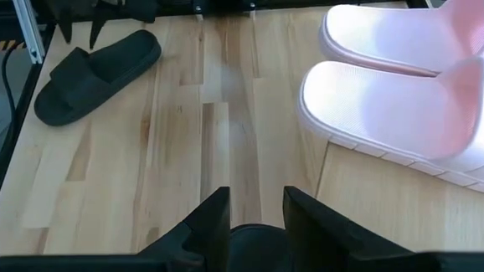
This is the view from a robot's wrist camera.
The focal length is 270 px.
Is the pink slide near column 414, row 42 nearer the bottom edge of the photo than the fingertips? No
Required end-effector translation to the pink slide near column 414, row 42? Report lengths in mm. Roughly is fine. 167 mm to the right, 63 mm up, 191 mm forward
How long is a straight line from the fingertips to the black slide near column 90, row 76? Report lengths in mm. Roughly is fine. Roughly 427 mm
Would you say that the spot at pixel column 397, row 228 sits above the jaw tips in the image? No
